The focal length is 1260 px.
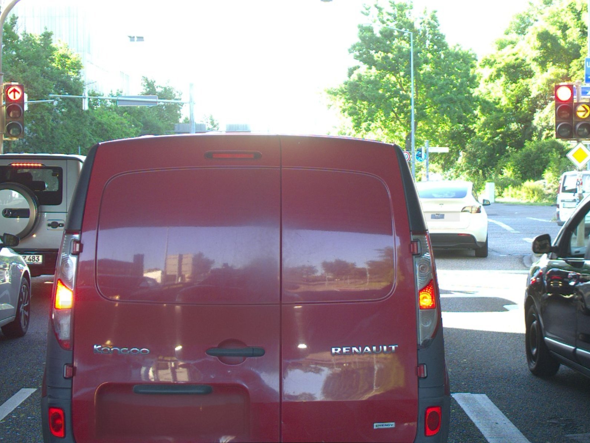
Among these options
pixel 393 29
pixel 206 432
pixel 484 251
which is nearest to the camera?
pixel 206 432

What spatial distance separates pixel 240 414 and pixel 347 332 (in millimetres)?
539

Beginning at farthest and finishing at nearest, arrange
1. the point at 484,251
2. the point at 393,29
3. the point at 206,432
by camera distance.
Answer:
1. the point at 393,29
2. the point at 484,251
3. the point at 206,432

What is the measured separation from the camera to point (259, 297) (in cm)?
506

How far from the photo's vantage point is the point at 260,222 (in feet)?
16.7

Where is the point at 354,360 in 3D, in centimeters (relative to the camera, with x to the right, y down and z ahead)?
(24, 55, 506)

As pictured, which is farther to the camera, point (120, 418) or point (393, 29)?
point (393, 29)

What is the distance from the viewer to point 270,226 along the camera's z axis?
506 centimetres

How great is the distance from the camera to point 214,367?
5.05m

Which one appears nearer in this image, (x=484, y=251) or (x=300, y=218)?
(x=300, y=218)

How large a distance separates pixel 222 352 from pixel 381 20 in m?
66.5

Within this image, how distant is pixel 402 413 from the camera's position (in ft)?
16.8

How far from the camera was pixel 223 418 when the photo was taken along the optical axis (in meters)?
5.10

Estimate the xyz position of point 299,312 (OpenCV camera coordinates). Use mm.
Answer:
(20, 361, 5070)

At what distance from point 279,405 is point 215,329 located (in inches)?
15.7

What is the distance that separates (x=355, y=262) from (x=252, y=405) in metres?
0.71

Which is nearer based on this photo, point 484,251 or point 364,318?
point 364,318

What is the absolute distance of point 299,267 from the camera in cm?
511

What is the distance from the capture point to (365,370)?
16.7 feet

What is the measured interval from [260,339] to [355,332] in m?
0.39

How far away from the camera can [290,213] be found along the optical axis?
509 cm

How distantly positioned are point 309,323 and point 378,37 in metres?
68.5

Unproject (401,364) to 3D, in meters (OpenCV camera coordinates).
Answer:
(0.43, 0.58, 5.16)
